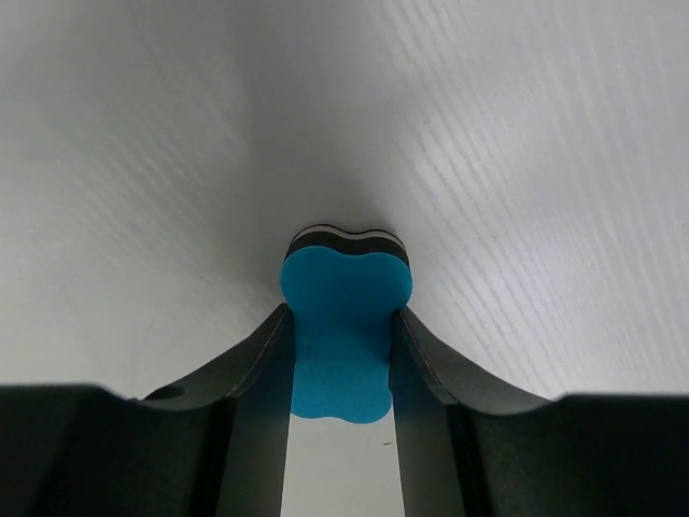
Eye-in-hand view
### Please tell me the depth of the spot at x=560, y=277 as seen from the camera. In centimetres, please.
The camera is 15.4 cm from the spot at x=560, y=277.

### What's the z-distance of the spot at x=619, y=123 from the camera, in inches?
I'd say 4.9 in.

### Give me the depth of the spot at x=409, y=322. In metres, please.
I'd say 0.123 m.

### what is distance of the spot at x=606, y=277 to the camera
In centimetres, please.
It's about 15.5 cm away.

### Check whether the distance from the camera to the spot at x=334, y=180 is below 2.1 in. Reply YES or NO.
NO

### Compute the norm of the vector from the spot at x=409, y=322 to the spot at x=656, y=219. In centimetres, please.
Approximately 9.5 cm.

